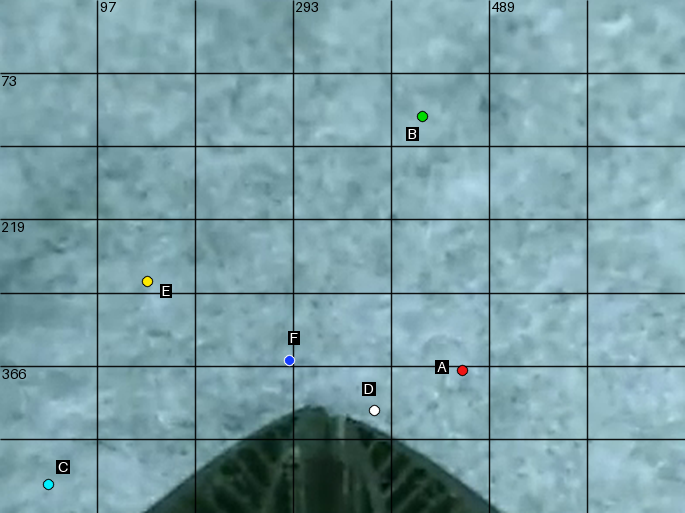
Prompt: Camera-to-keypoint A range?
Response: It's 14.2 centimeters away.

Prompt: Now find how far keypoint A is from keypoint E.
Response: Roughly 5.9 centimeters.

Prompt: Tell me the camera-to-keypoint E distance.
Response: The depth is 14.5 centimeters.

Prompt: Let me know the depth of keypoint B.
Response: The depth is 14.0 centimeters.

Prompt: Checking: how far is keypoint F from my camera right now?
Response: It's 14.4 centimeters away.

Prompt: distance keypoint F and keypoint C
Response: Just about 5.0 centimeters.

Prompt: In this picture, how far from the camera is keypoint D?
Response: That's 14.4 centimeters.

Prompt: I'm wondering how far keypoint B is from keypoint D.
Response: Approximately 5.4 centimeters.

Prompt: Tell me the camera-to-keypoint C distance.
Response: Roughly 14.8 centimeters.

